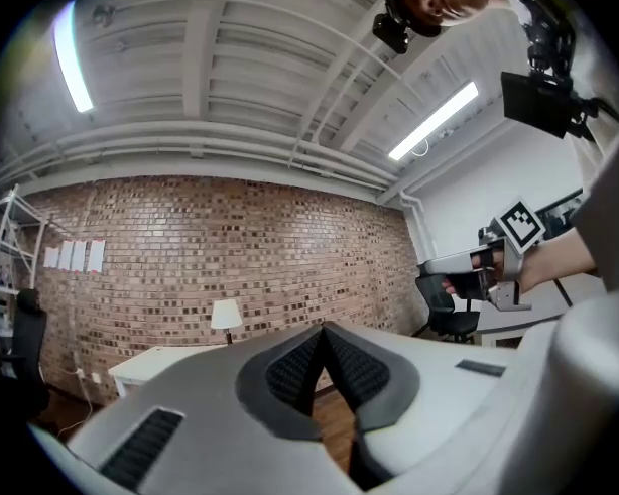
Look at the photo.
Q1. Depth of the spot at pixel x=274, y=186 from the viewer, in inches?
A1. 63.3in

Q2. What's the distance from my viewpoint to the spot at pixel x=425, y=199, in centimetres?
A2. 215.9cm

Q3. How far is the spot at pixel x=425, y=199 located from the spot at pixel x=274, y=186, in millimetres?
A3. 2455mm

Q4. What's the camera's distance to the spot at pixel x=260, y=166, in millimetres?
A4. 1589mm

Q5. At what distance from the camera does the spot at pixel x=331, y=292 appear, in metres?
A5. 1.498m

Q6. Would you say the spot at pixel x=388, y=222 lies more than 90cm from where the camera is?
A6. yes

